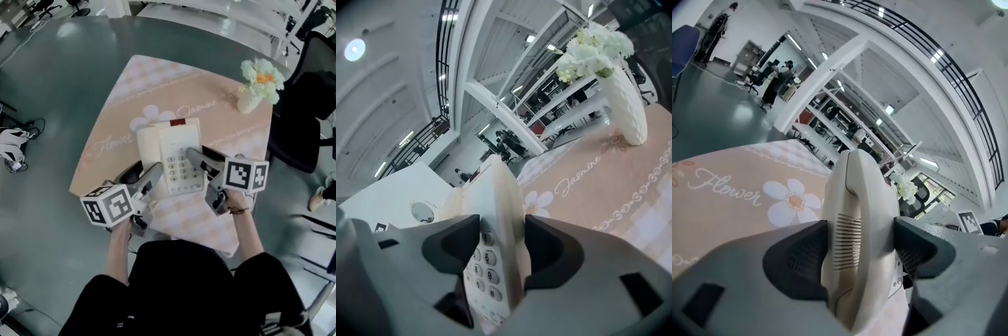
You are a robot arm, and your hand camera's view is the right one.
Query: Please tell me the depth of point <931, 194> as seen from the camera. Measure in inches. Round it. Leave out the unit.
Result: 143
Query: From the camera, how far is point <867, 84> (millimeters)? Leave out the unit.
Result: 3137
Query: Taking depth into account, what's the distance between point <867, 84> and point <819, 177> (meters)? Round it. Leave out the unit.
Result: 4.14
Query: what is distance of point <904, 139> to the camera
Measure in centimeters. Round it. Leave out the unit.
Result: 171
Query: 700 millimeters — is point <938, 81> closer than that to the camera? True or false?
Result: False.
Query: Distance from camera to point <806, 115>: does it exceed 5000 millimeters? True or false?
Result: False.
